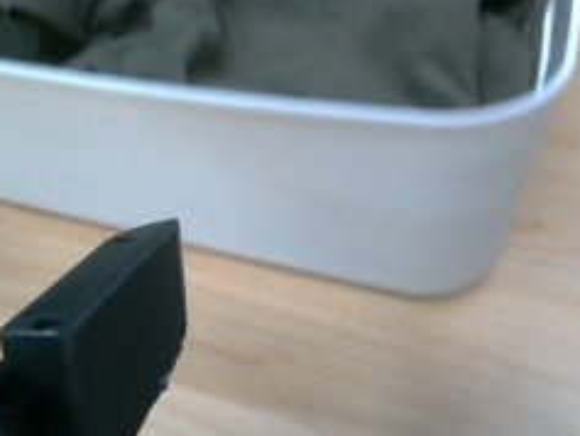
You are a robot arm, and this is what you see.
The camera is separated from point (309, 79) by 10 inches.
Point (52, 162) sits 8 inches from the camera.
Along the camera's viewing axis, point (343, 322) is 8 inches out.
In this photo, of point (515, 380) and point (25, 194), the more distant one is point (25, 194).
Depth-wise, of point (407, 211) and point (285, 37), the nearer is point (407, 211).
